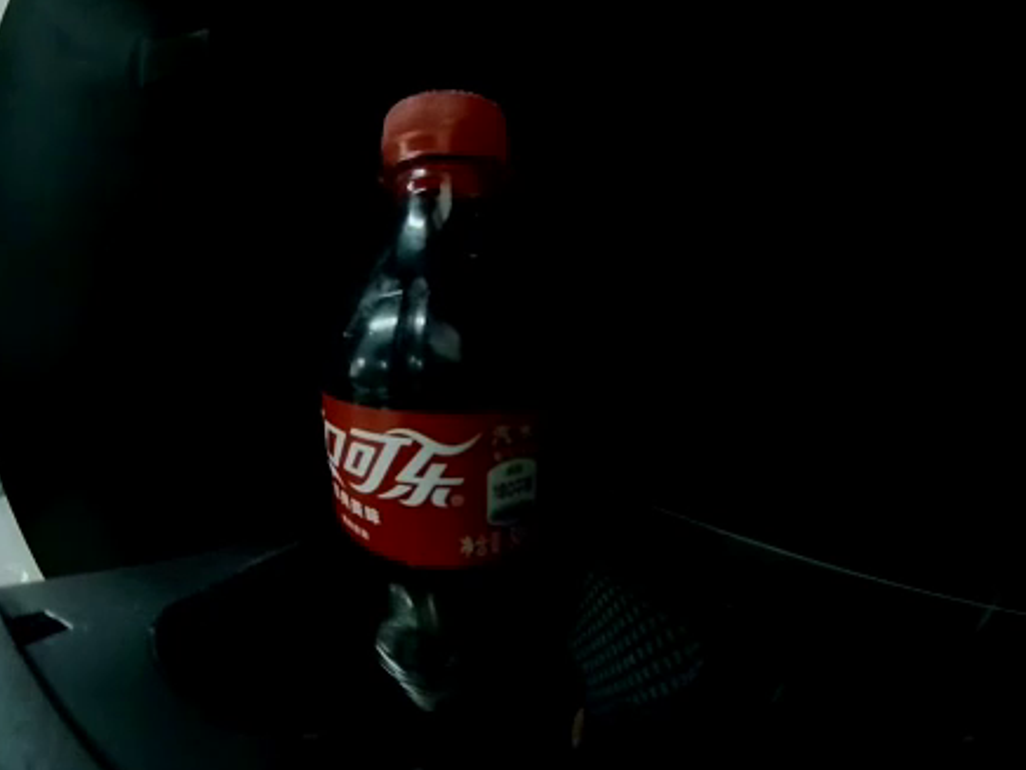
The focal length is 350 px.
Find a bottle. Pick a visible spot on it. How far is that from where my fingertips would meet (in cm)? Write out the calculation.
Where the fingertips would meet: pixel (441, 526), depth ≈ 10.7 cm
Bottle: pixel (429, 401), depth ≈ 6.9 cm
Ahead = object depth − fingertip depth = 6.9 − 10.7 = -3.8 cm
Right of the fingertips ≈ 0.0 cm
Down from the fingertips ≈ -4.5 cm
Total distance = √(ahead² + right² + down²) = √((-3.8)² + 0.0² + (-4.5)²) = 5.9 cm
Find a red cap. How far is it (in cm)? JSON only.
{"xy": [434, 121], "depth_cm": 6.8}
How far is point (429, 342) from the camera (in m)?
0.070
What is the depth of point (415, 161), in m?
0.077
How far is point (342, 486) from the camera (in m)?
0.078
